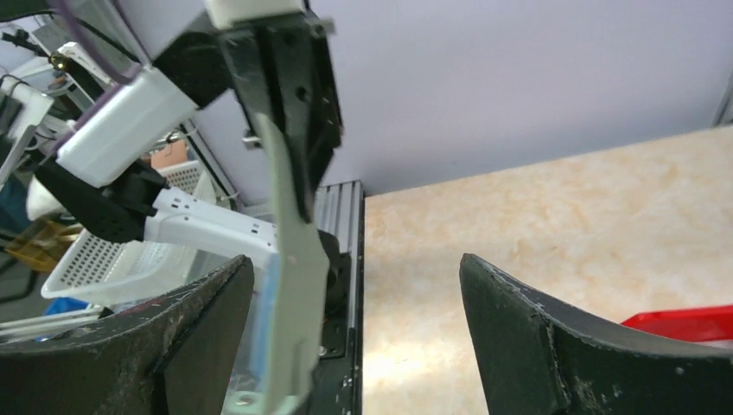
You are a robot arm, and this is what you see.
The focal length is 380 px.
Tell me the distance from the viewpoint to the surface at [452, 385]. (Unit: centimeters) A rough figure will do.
49
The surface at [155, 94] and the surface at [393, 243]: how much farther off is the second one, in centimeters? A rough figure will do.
35
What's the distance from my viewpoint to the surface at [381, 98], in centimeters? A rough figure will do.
71
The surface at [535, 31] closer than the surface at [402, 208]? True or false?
True.
